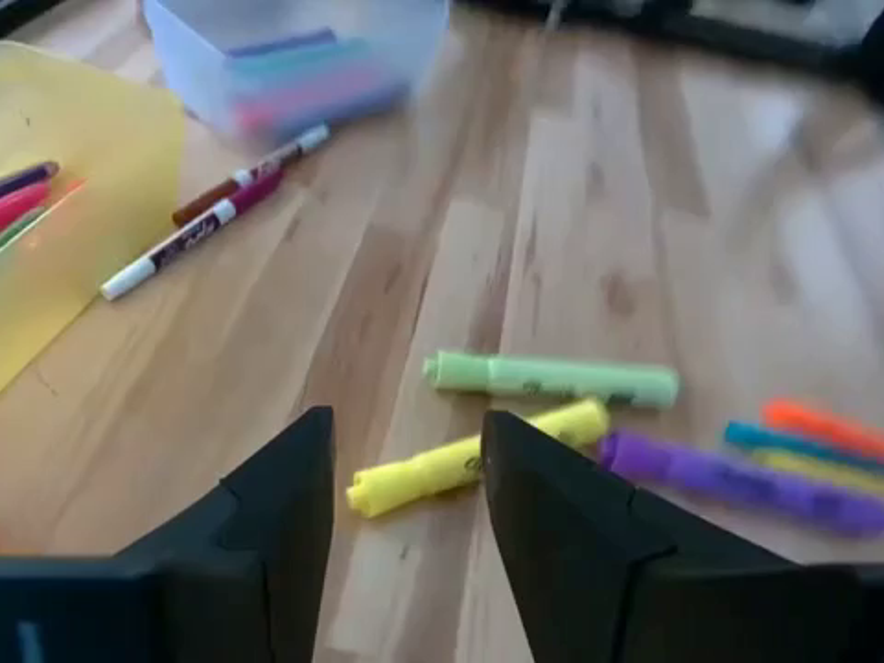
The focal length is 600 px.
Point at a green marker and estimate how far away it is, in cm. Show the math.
Position in the image: (555, 383)
Edges: (422, 369), (677, 388)
Size in pixels = √((677 − 422)² + (388 − 369)²) = 256 px
Physical size ≈ 12.2 cm
Distance from the camera = focal length × physical size ÷ size in pixels = 600 × 12.2 ÷ 256 = 28.6 cm
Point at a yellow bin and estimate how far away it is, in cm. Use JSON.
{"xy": [122, 166], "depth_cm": 27.2}
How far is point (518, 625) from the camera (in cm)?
21.8
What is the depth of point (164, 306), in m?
0.297
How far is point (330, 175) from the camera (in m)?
0.384
